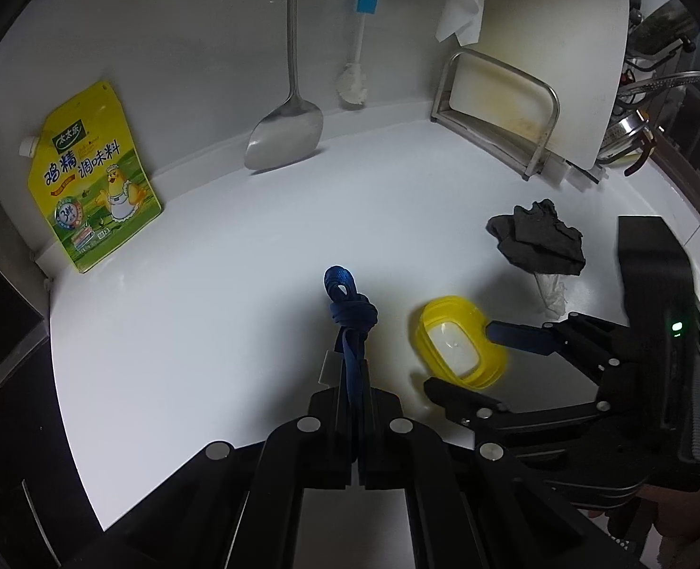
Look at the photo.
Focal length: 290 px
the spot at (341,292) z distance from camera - 5.9 inches
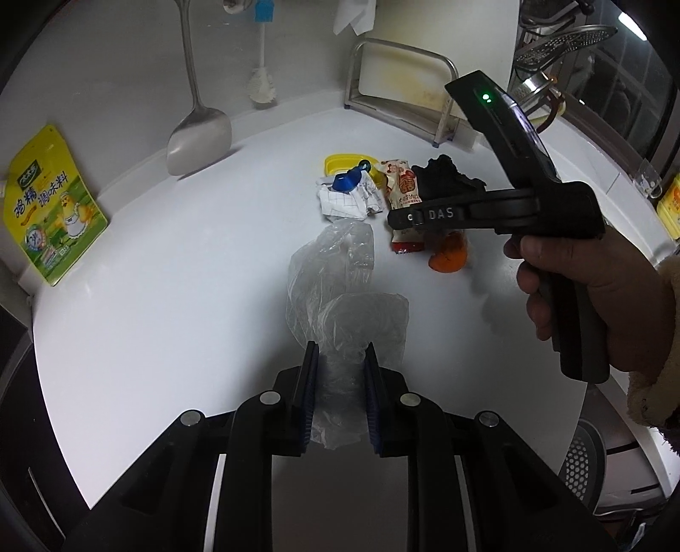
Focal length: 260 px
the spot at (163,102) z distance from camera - 8.4 inches
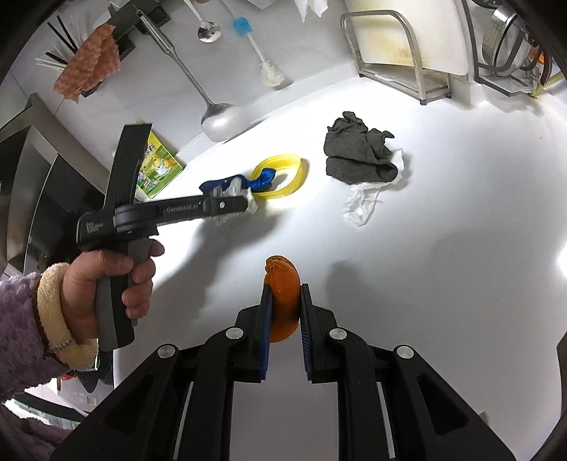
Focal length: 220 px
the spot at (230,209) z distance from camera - 8.2 inches
